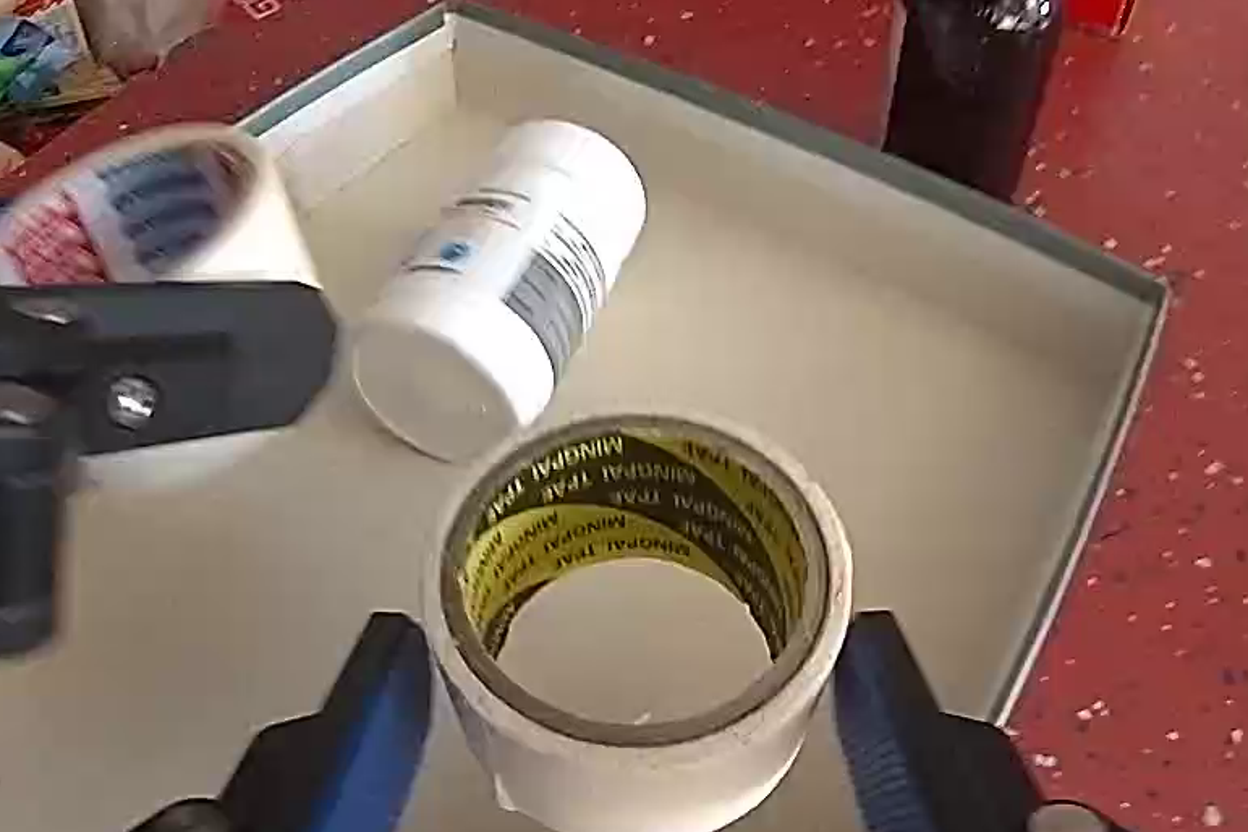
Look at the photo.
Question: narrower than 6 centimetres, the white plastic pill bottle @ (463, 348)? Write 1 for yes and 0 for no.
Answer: 1

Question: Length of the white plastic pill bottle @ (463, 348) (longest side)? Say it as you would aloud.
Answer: seven centimetres

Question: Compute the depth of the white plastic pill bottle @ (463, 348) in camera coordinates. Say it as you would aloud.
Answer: seventeen centimetres

